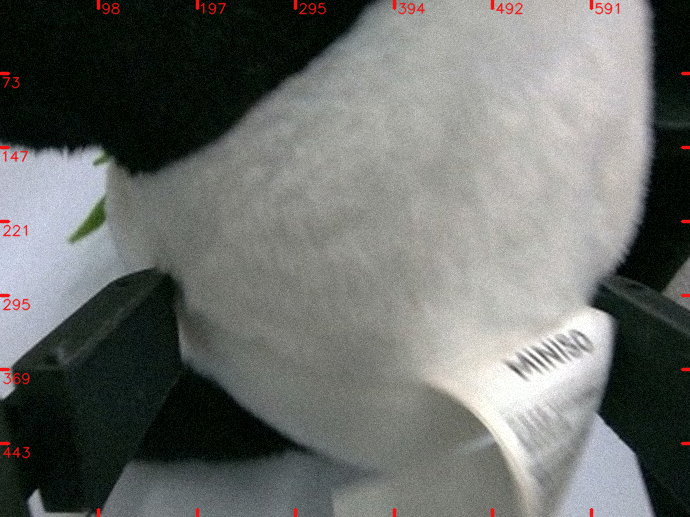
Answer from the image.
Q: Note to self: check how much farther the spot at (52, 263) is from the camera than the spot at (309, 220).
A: 10.2 cm more distance.
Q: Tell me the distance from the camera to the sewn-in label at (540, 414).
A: Somewhere near 7.0 cm.
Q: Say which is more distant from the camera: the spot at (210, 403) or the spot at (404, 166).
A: The spot at (210, 403) is deeper.
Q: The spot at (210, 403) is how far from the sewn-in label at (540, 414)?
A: I'd say 11.3 cm.
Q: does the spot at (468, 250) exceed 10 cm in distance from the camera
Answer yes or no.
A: No
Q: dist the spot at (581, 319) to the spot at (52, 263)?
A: approx 19.0 cm
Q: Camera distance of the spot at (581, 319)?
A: The spot at (581, 319) sits about 8.1 cm away.
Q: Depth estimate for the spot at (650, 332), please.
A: Maybe 7.6 cm.
